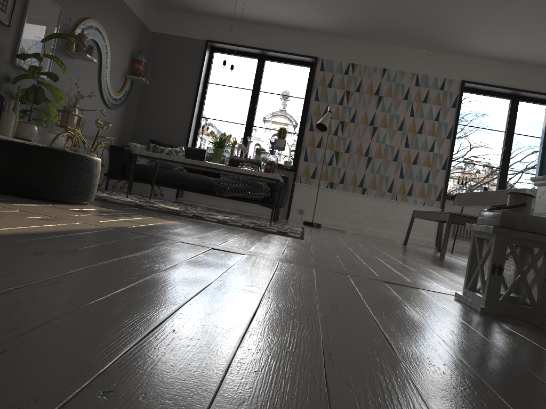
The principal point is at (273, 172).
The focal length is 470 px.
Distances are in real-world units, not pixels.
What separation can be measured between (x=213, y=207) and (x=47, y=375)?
6.27 m

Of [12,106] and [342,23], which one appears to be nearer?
[12,106]

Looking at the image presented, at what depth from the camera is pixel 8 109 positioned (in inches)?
166

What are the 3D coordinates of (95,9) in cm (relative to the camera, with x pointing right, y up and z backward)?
(-221, 203, -587)

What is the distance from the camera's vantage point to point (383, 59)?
7461mm

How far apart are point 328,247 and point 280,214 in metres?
4.27

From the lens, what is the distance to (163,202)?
5227mm

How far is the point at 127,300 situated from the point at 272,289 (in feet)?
1.78

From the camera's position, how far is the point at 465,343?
1209 millimetres

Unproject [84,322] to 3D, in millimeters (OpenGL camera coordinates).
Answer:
(-328, -261, -820)

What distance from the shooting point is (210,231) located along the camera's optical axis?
2.96m

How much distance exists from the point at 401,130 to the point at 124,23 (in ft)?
14.5

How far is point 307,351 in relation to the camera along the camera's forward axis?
0.90m

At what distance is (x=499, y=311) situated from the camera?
172 centimetres

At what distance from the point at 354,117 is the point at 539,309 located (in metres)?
5.86

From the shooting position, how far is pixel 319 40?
7.55 meters

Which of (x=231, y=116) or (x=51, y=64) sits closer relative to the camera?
(x=51, y=64)

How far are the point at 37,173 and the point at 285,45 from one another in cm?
537

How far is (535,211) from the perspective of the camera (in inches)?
85.5

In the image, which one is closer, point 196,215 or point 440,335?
point 440,335

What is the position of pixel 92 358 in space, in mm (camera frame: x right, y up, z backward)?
(-258, -267, -675)

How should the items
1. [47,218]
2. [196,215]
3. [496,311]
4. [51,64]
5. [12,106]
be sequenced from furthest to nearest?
[51,64], [12,106], [196,215], [47,218], [496,311]

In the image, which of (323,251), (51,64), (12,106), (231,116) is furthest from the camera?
(231,116)
